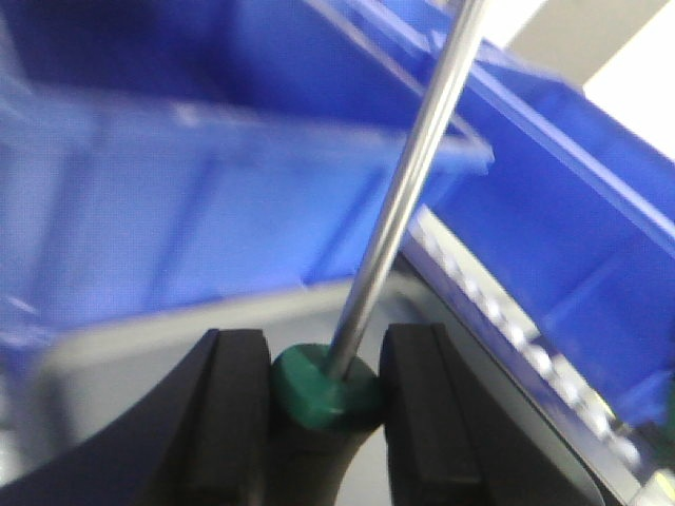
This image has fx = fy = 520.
> Tell which is farther away: the surface at column 184, row 440 or the surface at column 285, row 278.
the surface at column 285, row 278
> hey which is further back, the surface at column 198, row 83 or the surface at column 61, row 326
the surface at column 198, row 83
> Give me the depth of the surface at column 402, row 421. In inches, please. No need to be exact. Don't use digits.
three inches
> Which has the lower depth value, the surface at column 447, row 456 or the surface at column 120, row 70?
the surface at column 447, row 456
